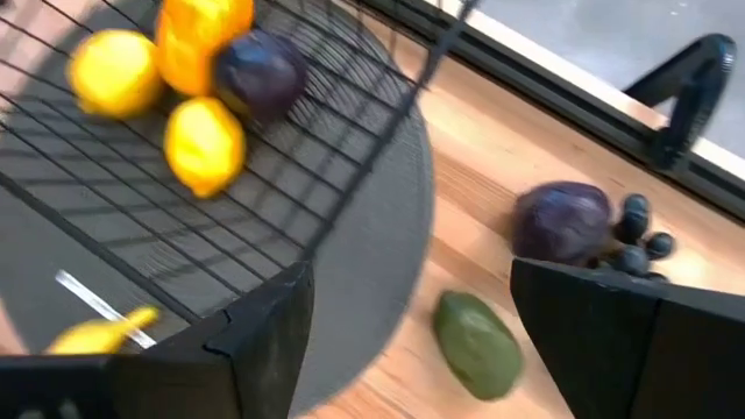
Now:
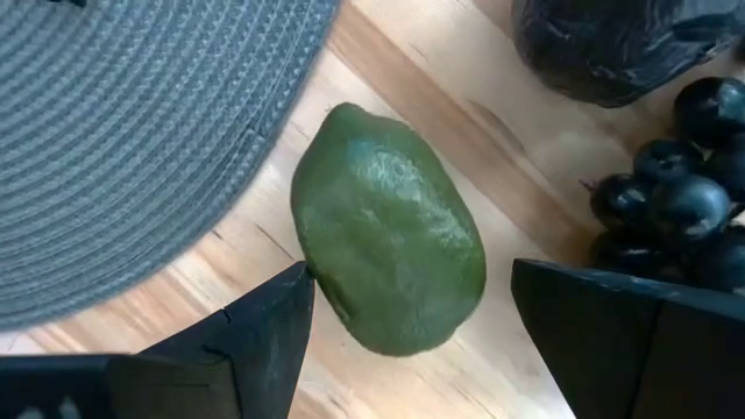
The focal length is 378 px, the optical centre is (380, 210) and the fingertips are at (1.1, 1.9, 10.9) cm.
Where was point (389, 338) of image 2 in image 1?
[487, 392]
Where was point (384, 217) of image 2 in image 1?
[476, 339]
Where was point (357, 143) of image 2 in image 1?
[459, 310]
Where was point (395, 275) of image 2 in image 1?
[485, 364]
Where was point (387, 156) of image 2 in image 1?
[471, 314]
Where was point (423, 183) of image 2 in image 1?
[490, 324]
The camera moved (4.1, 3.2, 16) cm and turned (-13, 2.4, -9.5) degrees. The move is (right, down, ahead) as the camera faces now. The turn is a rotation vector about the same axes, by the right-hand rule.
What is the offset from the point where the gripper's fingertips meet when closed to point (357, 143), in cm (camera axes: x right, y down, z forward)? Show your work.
Match in image 1: (459, 310)
Lens distortion: small
Corrected for the turn = (459, 310) rotated by (13, -2.4, 9.5) degrees = (430, 232)
Parallax in y = 232 - 143 = 89 px
Pixels from centre = 232 - 210 = 22 px
Depth = (focal length * move down - pixels from centre * move ahead) / parallax = (378 * 3.2 - 22 * 16) / 89 = (1209.6 - 352) / 89 = 857.6 / 89 = 9.6 cm
Right of the camera = (x - centre x) * depth / focal length = (357 - 380) * 9.6 / 378 = -0.6 cm
Down from the camera = (y - centre y) * depth / focal length = (143 - 210) * 9.6 / 378 = -1.7 cm
Offset = (right, down, depth) - fingertips = (-0.6, -1.7, 9.6) - (1.1, 1.9, 10.9) = (-1.7, -3.6, -1.3) cm
If I closed now, would that point be between the fingertips? no
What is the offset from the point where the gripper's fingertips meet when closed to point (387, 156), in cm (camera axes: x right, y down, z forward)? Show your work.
Match in image 1: (471, 314)
Lens distortion: small
Corrected for the turn = (471, 314) rotated by (13, -2.4, 9.5) degrees = (441, 237)
Parallax in y = 237 - 156 = 81 px
Pixels from centre = 237 - 210 = 27 px
Depth = (focal length * move down - pixels from centre * move ahead) / parallax = (378 * 3.2 - 27 * 16) / 81 = (1209.6 - 432) / 81 = 777.6 / 81 = 9.6 cm
Right of the camera = (x - centre x) * depth / focal length = (387 - 380) * 9.6 / 378 = 0.2 cm
Down from the camera = (y - centre y) * depth / focal length = (156 - 210) * 9.6 / 378 = -1.4 cm
Offset = (right, down, depth) - fingertips = (0.2, -1.4, 9.6) - (1.1, 1.9, 10.9) = (-0.9, -3.3, -1.3) cm
If I closed now, would that point be between the fingertips? no
